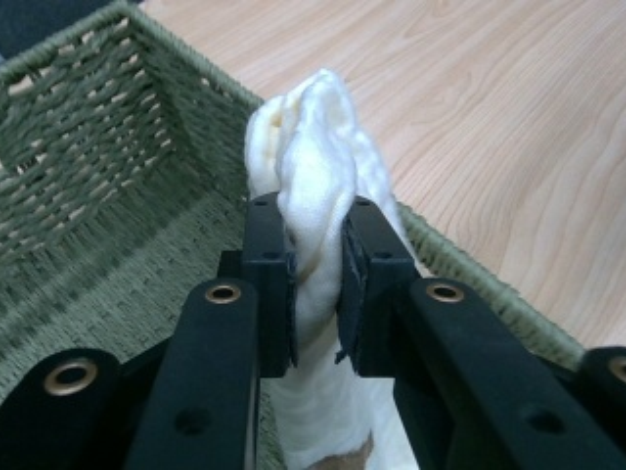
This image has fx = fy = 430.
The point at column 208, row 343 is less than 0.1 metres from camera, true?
Yes

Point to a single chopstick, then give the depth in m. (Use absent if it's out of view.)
absent

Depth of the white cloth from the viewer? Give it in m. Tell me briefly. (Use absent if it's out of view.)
About 0.101 metres from the camera.

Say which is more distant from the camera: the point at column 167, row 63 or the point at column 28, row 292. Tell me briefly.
Probably the point at column 28, row 292.

